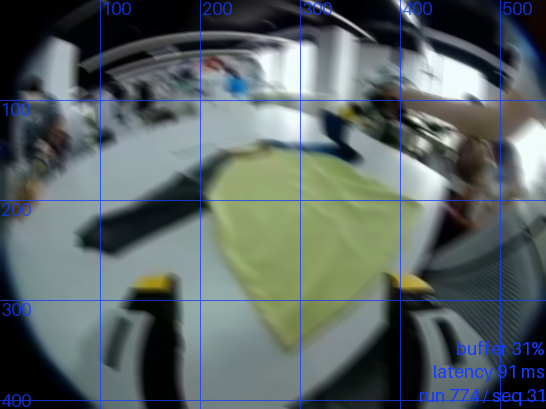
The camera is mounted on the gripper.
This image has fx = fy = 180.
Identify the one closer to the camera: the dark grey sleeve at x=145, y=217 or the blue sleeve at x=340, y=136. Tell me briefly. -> The dark grey sleeve is the nearer one.
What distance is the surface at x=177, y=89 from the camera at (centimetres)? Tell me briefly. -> It's 412.5 centimeters away.
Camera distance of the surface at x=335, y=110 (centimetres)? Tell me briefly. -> Roughly 320.7 centimeters.
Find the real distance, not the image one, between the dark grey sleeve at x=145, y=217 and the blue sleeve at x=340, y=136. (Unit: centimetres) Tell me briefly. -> About 48.8 centimeters, straight-line.
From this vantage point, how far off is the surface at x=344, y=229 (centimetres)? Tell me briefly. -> I'd say 25.8 centimeters.
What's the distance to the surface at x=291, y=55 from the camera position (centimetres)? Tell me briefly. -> 429.0 centimeters from the camera.
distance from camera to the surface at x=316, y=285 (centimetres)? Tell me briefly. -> The depth is 18.6 centimeters.
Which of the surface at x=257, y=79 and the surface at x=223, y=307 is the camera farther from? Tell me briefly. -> The surface at x=257, y=79 is the more distant one.
